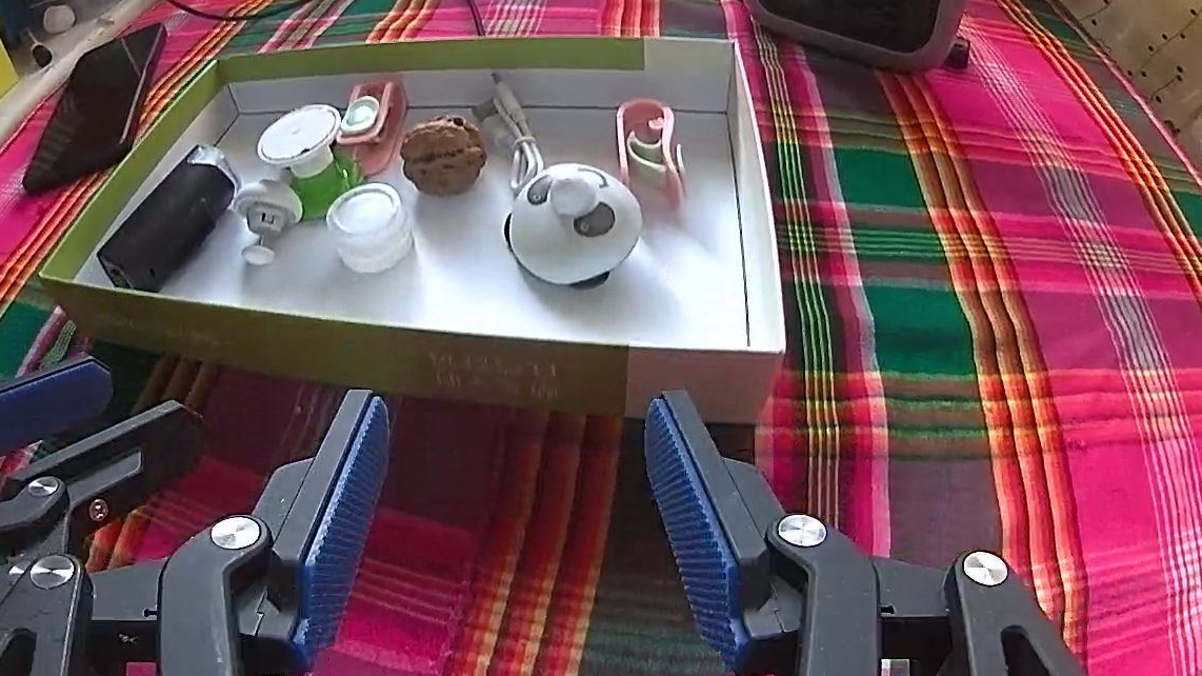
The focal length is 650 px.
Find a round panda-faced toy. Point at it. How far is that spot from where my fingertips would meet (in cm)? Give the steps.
Where the fingertips would meet: pixel (516, 422), depth ≈ 12.9 cm
Round panda-faced toy: pixel (577, 219), depth ≈ 19.7 cm
Forward = object depth - fingertip depth = 19.7 - 12.9 = 6.8 cm
Right of the fingertips ≈ 1.9 cm
Down from the fingertips ≈ -4.4 cm
Total distance = √(forward² + right² + down²) = √(6.8² + 1.9² + (-4.4)²) = 8.3 cm
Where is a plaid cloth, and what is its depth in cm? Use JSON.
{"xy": [1039, 353], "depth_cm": 15.9}
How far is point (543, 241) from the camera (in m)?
0.203
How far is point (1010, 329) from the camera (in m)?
0.168
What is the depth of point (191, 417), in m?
0.137
